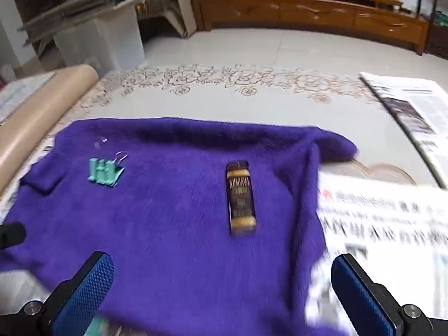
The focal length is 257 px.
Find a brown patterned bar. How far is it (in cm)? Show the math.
Position in the image: (241, 197)
Endpoints: (227, 199), (252, 196)
Size in the image = √((252 - 227)² + (199 - 196)²) = 25 px
True size ≈ 2.3 cm
Distance = focal length × true size / size in the image = 257 × 2.3 / 25 = 23.6 cm
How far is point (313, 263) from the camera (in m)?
0.165
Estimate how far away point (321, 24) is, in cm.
151.6
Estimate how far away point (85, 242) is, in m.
0.233
